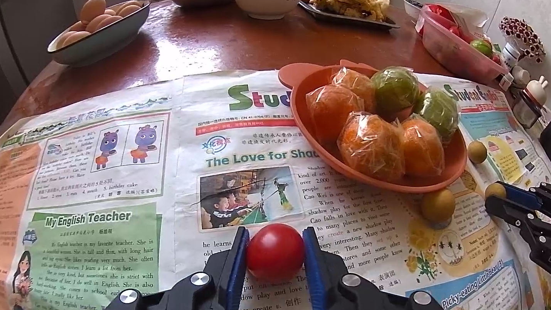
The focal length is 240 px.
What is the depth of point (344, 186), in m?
0.153
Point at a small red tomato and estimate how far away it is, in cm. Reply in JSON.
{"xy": [274, 251], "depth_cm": 10.3}
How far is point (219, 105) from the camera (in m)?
0.181
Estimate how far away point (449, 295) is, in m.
0.112
